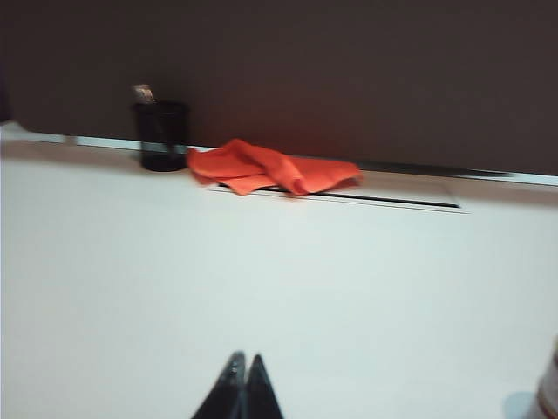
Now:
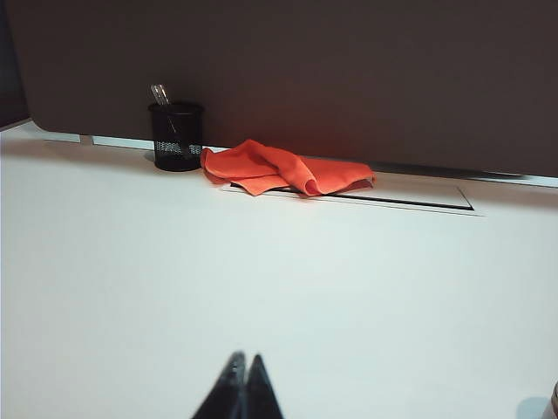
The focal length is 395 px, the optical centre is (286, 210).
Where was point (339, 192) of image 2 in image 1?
[326, 191]
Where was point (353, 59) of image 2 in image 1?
[339, 58]
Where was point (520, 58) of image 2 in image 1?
[504, 56]
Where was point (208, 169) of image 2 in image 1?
[195, 169]
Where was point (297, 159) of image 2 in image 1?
[284, 158]
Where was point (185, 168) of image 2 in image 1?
[171, 168]
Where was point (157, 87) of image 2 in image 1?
[143, 87]
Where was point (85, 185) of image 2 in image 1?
[69, 186]
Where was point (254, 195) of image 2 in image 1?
[241, 194]
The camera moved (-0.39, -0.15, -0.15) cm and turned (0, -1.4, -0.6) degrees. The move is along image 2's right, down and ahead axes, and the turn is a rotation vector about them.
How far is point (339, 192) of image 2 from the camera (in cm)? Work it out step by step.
In image 1: (326, 191)
Lens distortion: small
Corrected for the turn = (326, 191) rotated by (0, 1.4, 0.6) degrees = (336, 191)
Parallax in x = 336 - 339 = -3 px, too small to triangulate
Depth ≈ 62.8 cm
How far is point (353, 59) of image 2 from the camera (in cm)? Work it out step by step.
In image 1: (339, 58)
Lens distortion: small
Corrected for the turn = (339, 58) rotated by (0, 1.4, 0.6) degrees = (350, 58)
Parallax in x = 350 - 353 = -3 px, too small to triangulate
Depth ≈ 62.9 cm
